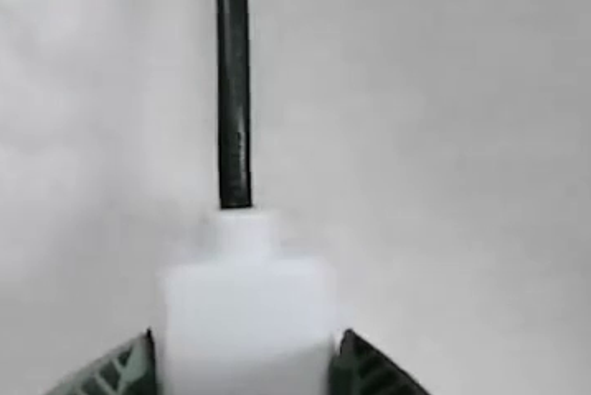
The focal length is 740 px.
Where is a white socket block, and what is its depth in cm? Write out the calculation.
Location: (246, 333)
Opposite edges: (159, 379), (326, 376)
Size in the image = sqrt((326 - 159)^2 + (379 - 376)^2) = 167 px
Physical size: about 2.7 cm
Distance from the camera = focal length * physical size / size in the image = 740 * 2.7 / 167 = 12.0 cm
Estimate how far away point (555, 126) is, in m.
0.154
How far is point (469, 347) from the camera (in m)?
0.172
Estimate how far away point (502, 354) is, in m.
0.172
